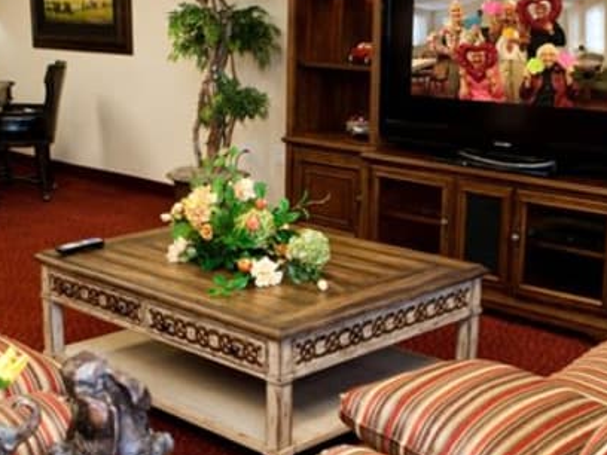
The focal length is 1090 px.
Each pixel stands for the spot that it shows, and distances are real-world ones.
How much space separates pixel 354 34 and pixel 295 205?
1028mm

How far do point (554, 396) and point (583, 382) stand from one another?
0.33 metres

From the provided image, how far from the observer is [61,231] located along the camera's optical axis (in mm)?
6551

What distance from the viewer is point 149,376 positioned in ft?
12.2

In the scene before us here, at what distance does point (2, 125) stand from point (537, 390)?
222 inches

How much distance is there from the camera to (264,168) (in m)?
6.93

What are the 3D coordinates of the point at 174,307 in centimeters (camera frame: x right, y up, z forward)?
(-41, -25, 342)

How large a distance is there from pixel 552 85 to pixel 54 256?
2335 millimetres

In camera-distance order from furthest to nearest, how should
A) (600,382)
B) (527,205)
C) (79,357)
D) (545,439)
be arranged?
(527,205)
(600,382)
(545,439)
(79,357)

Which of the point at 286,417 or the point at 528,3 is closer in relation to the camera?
the point at 286,417

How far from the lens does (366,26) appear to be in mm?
6043

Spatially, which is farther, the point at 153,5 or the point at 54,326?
the point at 153,5

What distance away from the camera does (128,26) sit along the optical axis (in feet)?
25.2

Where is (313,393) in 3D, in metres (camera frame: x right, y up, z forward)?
(0.03, -0.55, 3.60)

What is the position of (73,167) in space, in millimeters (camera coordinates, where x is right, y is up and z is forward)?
(-1806, 473, 8469)

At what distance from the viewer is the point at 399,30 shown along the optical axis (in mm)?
5309

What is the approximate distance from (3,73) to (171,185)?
237 centimetres

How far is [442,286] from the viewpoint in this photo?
3.59 m

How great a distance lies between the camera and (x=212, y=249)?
3.63 m

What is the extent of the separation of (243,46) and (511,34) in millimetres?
1895

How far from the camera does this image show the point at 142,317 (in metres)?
3.56

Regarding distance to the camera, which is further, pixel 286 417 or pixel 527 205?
pixel 527 205

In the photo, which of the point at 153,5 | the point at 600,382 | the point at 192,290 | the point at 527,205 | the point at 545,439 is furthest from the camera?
the point at 153,5
